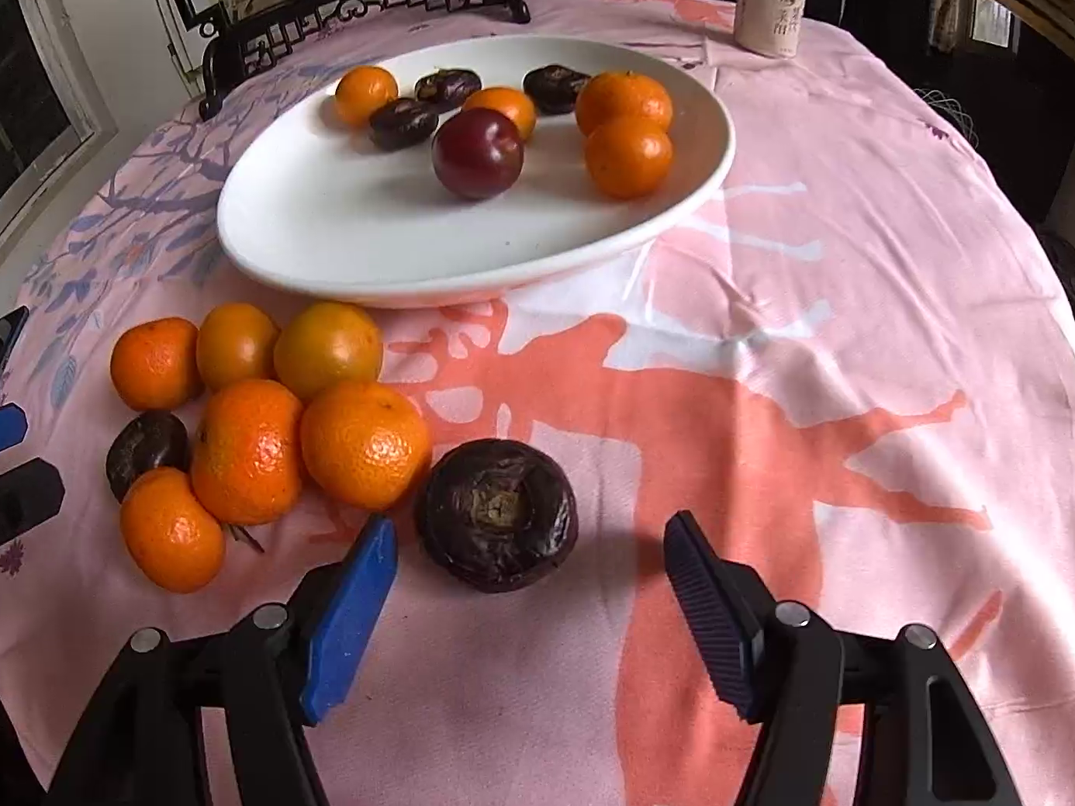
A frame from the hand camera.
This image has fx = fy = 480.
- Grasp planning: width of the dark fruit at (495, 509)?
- 0.039 m
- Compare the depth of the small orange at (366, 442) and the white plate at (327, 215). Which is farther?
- the white plate
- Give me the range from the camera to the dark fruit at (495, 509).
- 0.114 m
